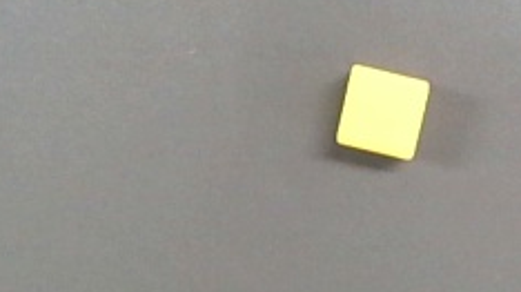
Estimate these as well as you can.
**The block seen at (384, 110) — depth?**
21 in

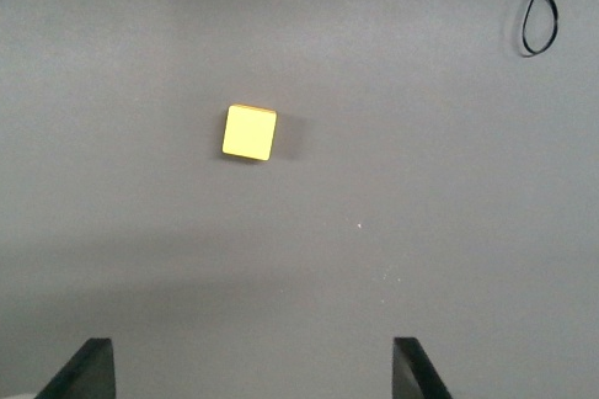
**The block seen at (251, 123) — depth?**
20 in

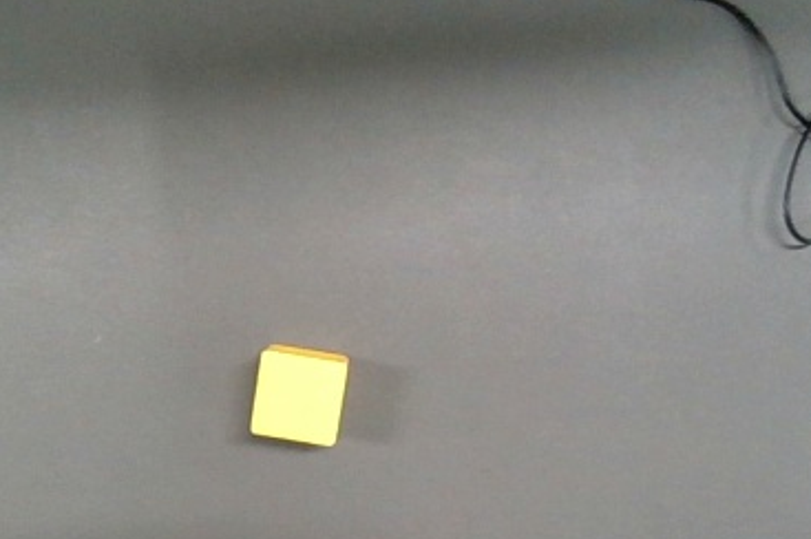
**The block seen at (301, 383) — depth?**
20 in

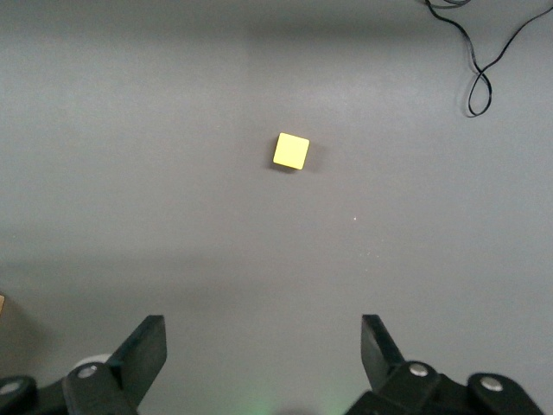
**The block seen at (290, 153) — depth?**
22 in

